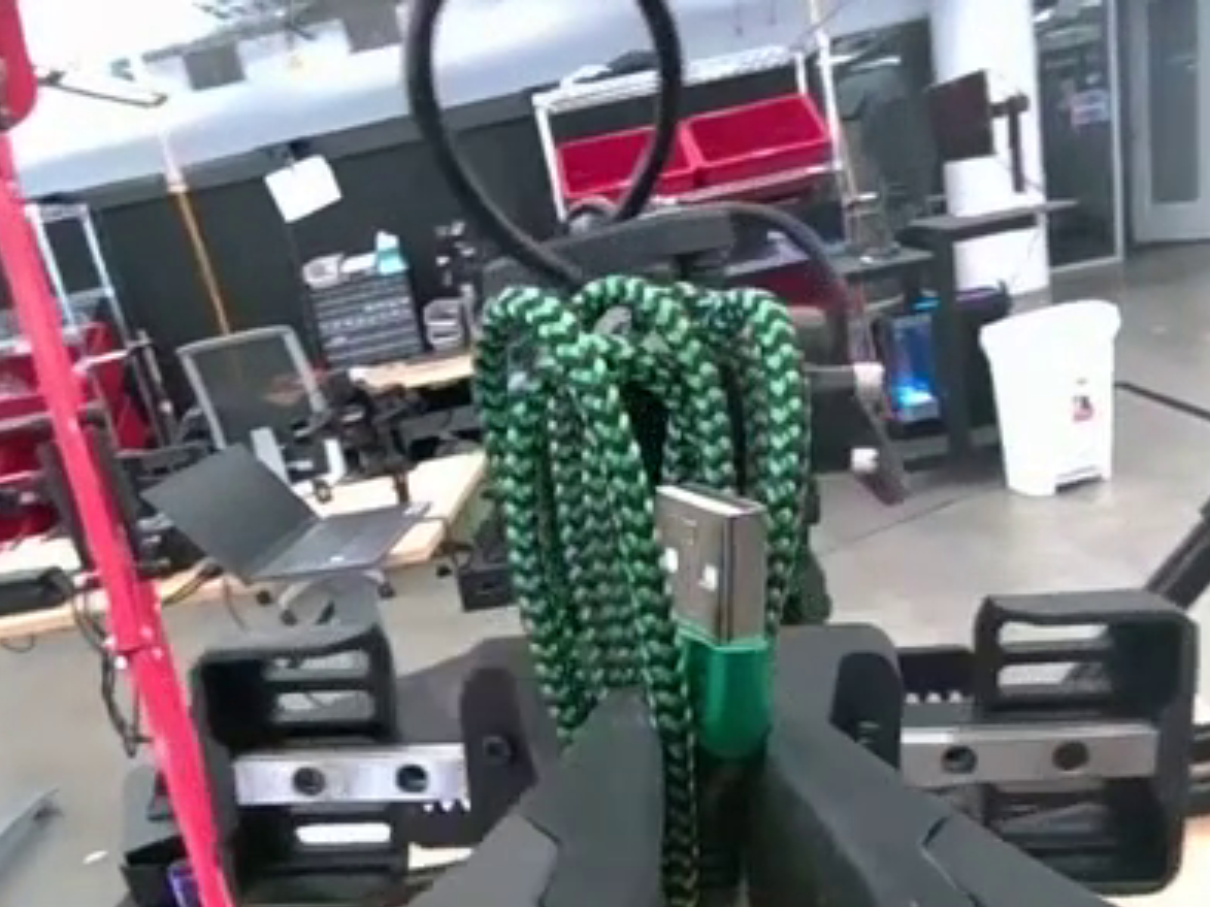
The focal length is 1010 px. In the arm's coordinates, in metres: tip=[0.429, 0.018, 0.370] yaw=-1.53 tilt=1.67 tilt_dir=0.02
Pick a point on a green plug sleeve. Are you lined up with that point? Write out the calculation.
Green plug sleeve: at (719, 688)
Spot straight below the gripper: (707, 741)
Offset right in the picture ≈ 0.003 m
Offset up in the picture ≈ -0.012 m, ignoring height (the point only appears above the landing spot because of the viewpoint)
Picture right, in the arm's axes = (cos(yaw), sin(yaw)) = (cos(-1.53), sin(-1.53)) = (0.041, -0.999)
Picture up, in the arm's axes = (-sin(yaw), cos(yaw)) = (0.999, 0.041)
Move = offset right × picture right + offset up × picture up = 0.003 × (0.041, -0.999) + (-0.012) × (0.999, 0.041) = (-0.012, -0.003) m
New position = tip + move = (0.429, 0.018) + (-0.012, -0.003) = (0.417, 0.015) m
Distance to move = √((-0.012)² + (-0.003)²) = 0.012 m
Lined up (within 0.02 m)? 0.012 < 0.02, so yes
